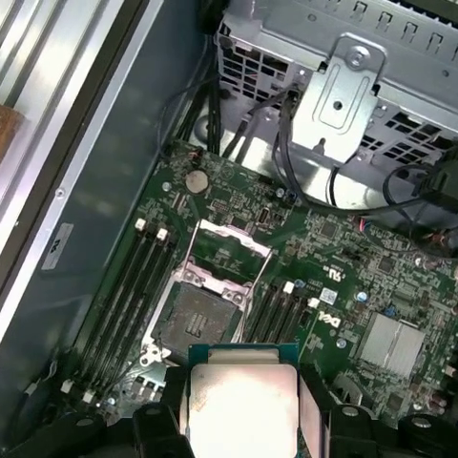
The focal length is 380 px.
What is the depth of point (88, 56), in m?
0.366
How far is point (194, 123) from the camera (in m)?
0.357
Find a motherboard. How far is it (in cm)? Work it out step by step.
Position in the image: (221, 260)
Edge pixels: (110, 262), (446, 403)
Size in pixels = sqrt((446 - 110)^2 + (403 - 262)^2) = 364 px
Physical size: about 30.9 cm
Depth = focal length * physical size / size in pixels = 380 * 30.9 / 364 = 32.3 cm
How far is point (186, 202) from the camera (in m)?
0.336
